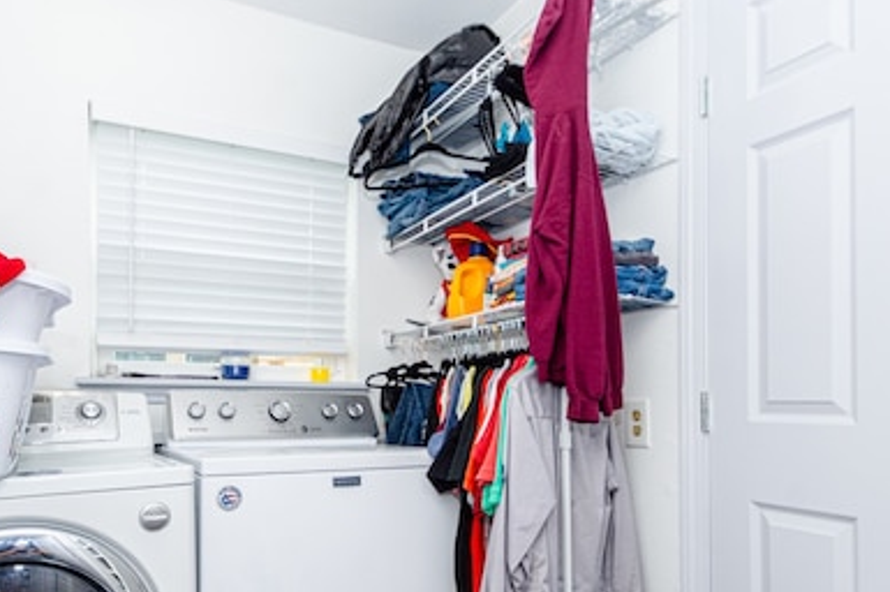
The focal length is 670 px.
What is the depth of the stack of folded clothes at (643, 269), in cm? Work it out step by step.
Edge pixels: (644, 237), (644, 299)
Real size ≈ 15.4 cm
Apparent size = 299 - 237 = 62 px
Distance = focal length * real size / apparent size = 670 * 15.4 / 62 = 166.4 cm
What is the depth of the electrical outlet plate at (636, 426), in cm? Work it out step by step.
Edge pixels: (636, 399), (637, 448)
Real size ≈ 13.4 cm
Apparent size = sqrt((637 - 636)^2 + (448 - 399)^2) = 49 px
Distance = focal length * real size / apparent size = 670 * 13.4 / 49 = 183.2 cm
